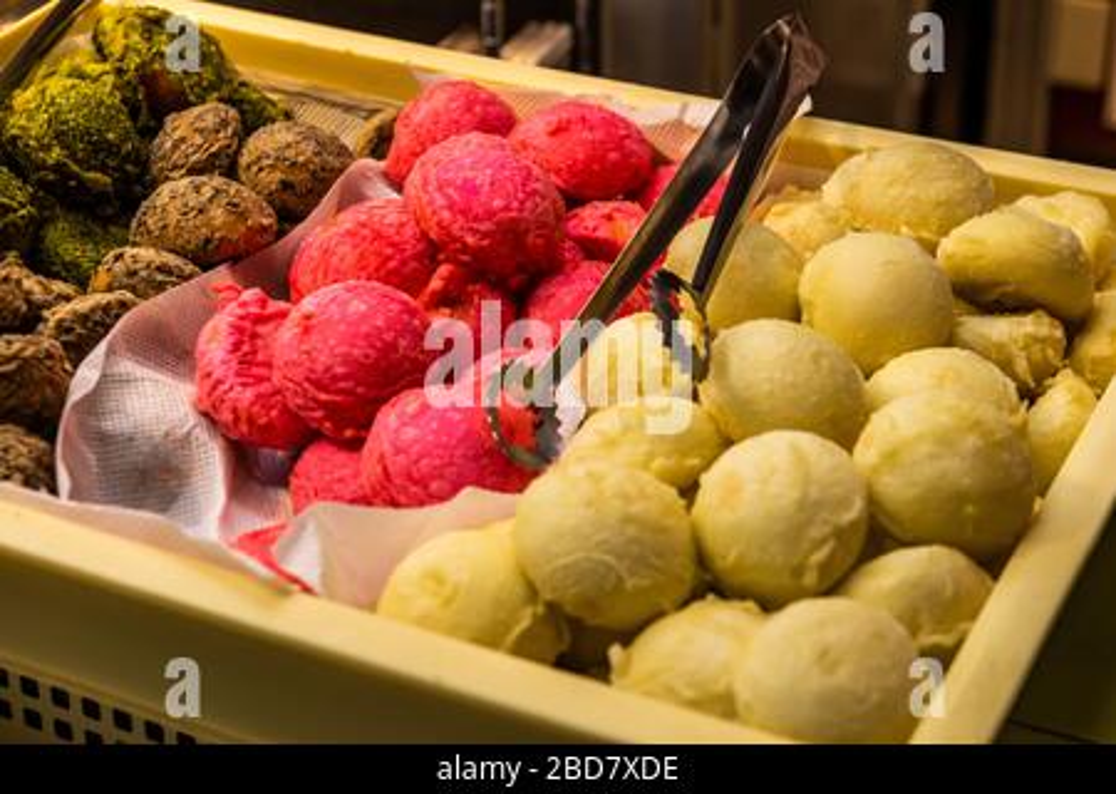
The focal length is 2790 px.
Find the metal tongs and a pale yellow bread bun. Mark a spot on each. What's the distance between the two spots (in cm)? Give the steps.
Metal tongs: at (693, 179), depth: about 115.1 cm
Pale yellow bread bun: at (474, 594), depth: about 104.1 cm
Gap across the image: about 18.5 cm
Depth gap = 115.1 - 104.1 = 11.0 cm
Total distance = sqrt(gap across the image^2 + depth gap^2) = sqrt(18.5^2 + 11.0^2) = 21.5 cm
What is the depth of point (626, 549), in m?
1.03
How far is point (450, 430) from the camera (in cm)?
114.3
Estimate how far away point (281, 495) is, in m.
1.21
